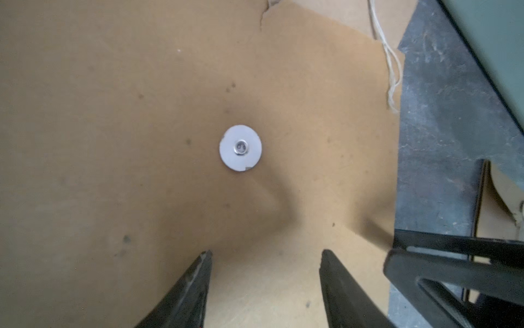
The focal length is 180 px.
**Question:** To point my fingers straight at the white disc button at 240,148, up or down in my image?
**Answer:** up

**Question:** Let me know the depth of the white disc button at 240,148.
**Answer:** 10.0 cm

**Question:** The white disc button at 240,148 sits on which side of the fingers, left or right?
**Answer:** left

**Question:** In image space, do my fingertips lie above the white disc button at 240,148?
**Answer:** no

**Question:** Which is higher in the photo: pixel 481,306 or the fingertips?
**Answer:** the fingertips

